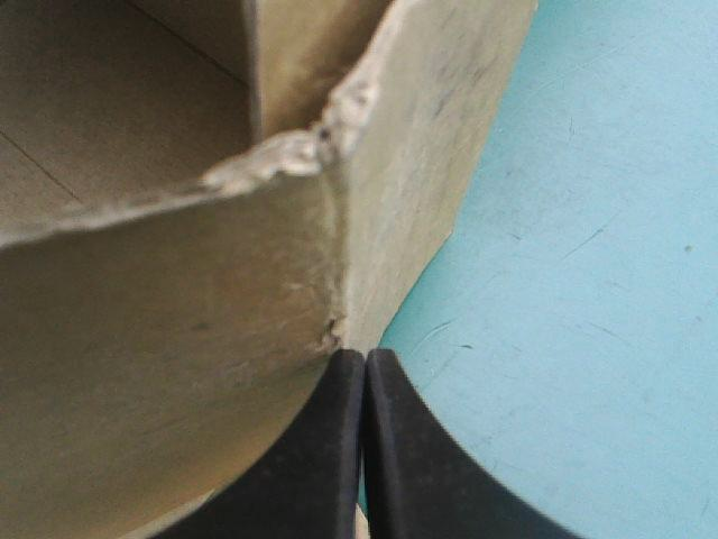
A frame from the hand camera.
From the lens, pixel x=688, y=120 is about 27.6 cm away.
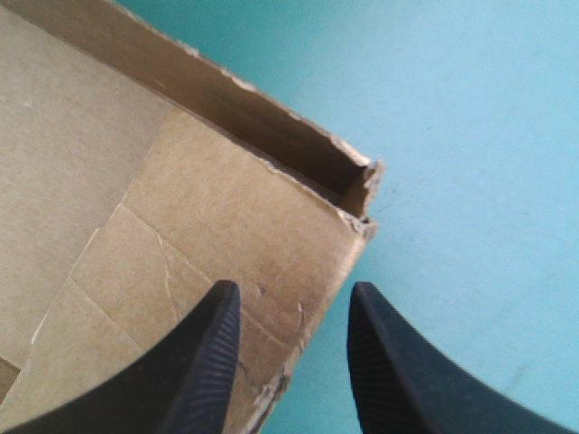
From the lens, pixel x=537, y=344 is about 24.0 cm away.
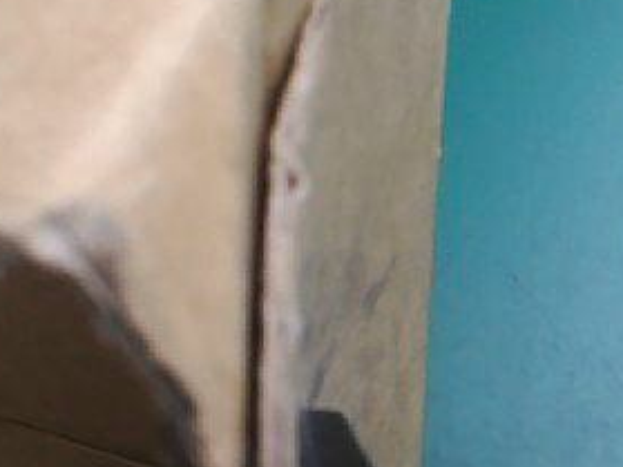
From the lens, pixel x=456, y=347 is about 31.6 cm away.
